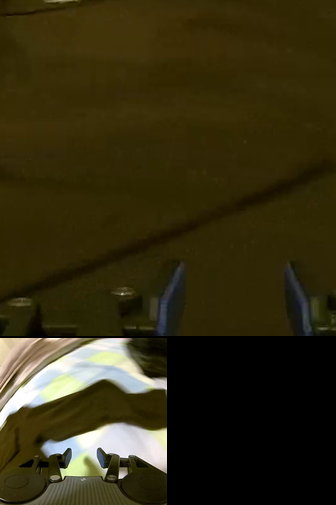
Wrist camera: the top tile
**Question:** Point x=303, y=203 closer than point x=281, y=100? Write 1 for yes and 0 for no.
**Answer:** 1

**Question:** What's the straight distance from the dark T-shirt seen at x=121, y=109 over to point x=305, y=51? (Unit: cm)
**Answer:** roughly 14.7cm

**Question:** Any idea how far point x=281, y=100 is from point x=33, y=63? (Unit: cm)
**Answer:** roughly 18.0cm

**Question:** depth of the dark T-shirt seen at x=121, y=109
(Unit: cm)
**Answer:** roughly 30.7cm

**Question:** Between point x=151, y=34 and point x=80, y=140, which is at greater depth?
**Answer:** point x=151, y=34

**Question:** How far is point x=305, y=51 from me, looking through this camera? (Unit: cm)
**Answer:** roughly 34.1cm

